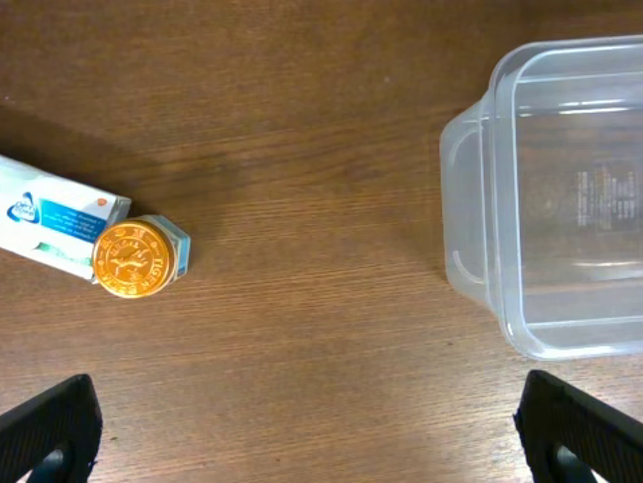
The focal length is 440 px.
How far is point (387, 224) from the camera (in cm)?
27.6
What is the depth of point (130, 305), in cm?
26.8
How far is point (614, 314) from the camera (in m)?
0.290
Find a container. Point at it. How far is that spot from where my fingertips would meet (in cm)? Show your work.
Where the fingertips would meet: at (310, 396), depth ~ 9.5 cm
Container: at (590, 154), depth ~ 28.1 cm
Ahead = object depth - fingertip depth = 28.1 - 9.5 = 18.6 cm
Right of the fingertips ~ 18.0 cm
Down from the fingertips ~ -9.1 cm
Straight-line distance = sqrt(ahead**2 + right**2 + down**2) = sqrt(18.6**2 + 18.0**2 + (-9.1)**2) = 27.4 cm
